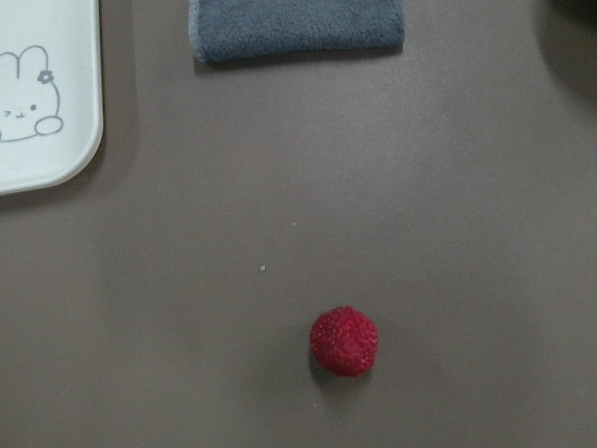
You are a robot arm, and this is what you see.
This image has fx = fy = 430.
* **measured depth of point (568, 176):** 0.22 m.
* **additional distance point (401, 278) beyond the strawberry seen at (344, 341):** 0.03 m.
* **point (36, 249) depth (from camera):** 0.25 m.
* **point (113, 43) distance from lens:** 0.27 m.
